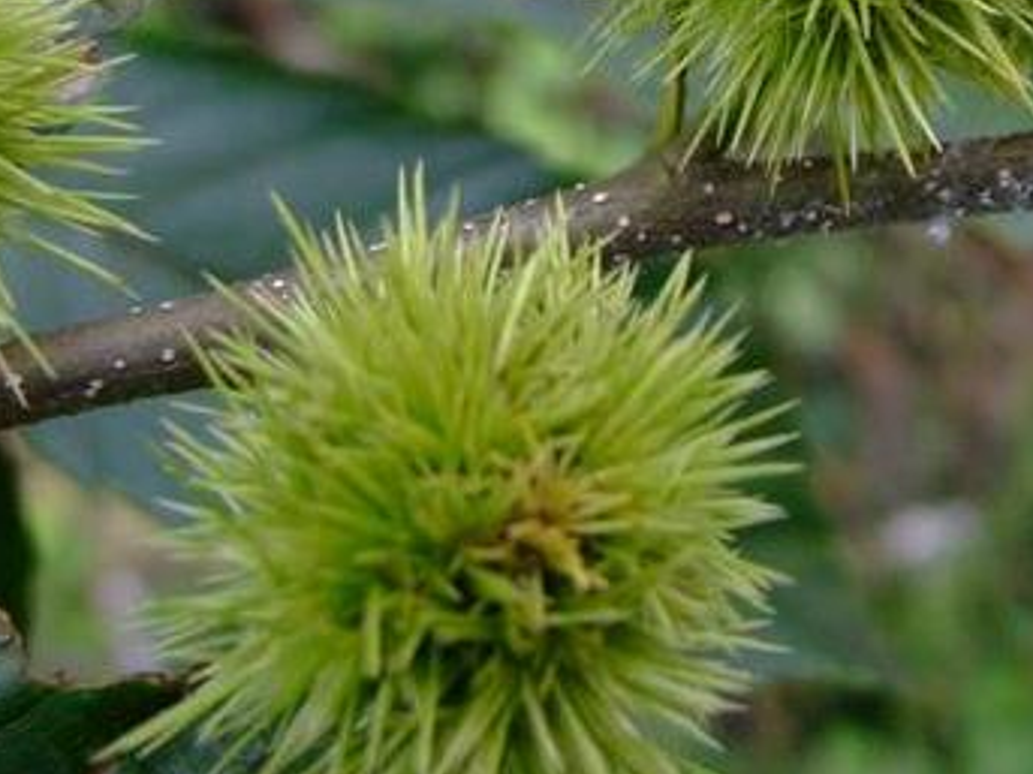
**Let me know how far beyond the green spiny husk located at (471, 546) the dark green leaf located at (233, 206) sits along the viewing direction. (in inches) Roughly is fine. Return JSON.**
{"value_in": 4}

**What is the distance between the camera and the spot at pixel (573, 486)? (in inches) Roughly is fine. Return JSON.**
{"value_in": 9}

**Measure the straight-line distance from the green spiny husk located at (471, 546) to the spot at pixel (835, 52). (in inches) Roughly is fine. Return JSON.**
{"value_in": 2}

**Guess how far the spot at pixel (685, 489) is from the lens. (in inches) Roughly is fine. Return JSON.**
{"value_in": 9}

**How far is the spot at pixel (423, 423) away from the dark green leaf located at (233, 206)? (in inches) Roughly is fine. Return JSON.**
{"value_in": 4}

**Depth to the spot at pixel (423, 423), please. (in inches) Roughly is fine. Return JSON.**
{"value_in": 9}

**Estimate the camera's range to the spot at pixel (835, 52). (in inches) Roughly is fine. Return JSON.**
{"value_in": 10}

